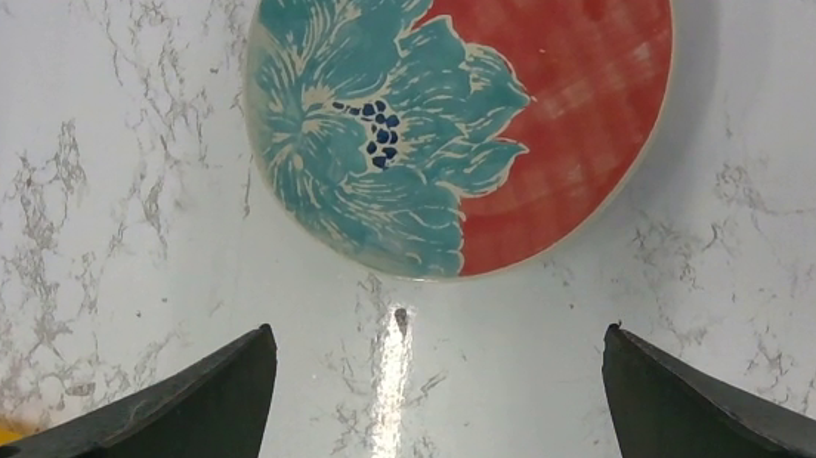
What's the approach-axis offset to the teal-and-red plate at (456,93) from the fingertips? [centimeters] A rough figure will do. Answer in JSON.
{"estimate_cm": 17}
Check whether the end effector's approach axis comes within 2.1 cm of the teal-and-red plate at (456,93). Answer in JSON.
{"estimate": false}
